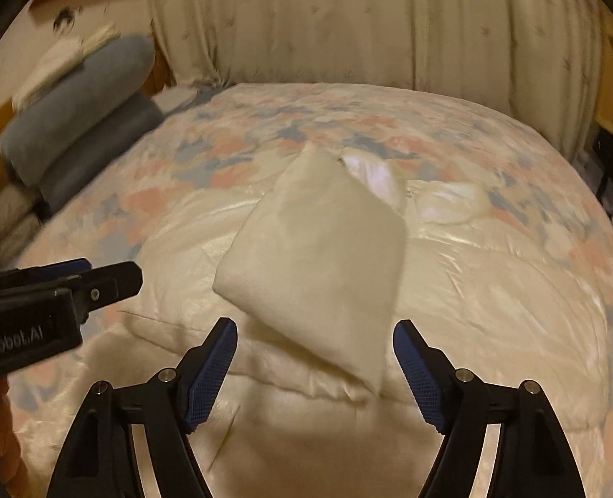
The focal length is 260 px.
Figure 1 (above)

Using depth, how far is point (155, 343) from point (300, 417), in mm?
163 mm
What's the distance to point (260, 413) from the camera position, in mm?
182 mm
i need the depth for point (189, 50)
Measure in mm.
1318 mm
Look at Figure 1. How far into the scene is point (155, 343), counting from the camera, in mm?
219 mm
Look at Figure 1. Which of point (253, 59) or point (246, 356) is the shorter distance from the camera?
Point (246, 356)
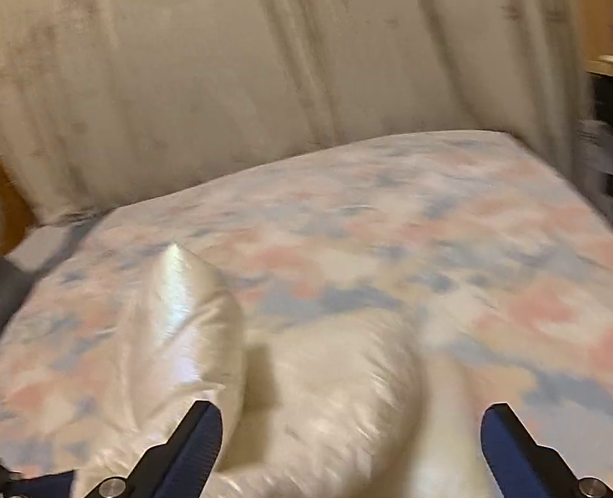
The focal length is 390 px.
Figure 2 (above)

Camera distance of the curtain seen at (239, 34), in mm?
1399 mm
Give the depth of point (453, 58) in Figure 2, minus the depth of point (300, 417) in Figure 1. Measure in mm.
1123 mm
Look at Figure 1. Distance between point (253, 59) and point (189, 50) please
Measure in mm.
587 mm
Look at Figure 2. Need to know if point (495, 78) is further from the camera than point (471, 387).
Yes
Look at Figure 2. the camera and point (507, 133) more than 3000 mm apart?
No
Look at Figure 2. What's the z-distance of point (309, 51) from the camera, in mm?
1409 mm
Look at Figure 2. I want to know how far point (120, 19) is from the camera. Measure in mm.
1376 mm
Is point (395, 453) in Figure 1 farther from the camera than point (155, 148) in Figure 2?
No
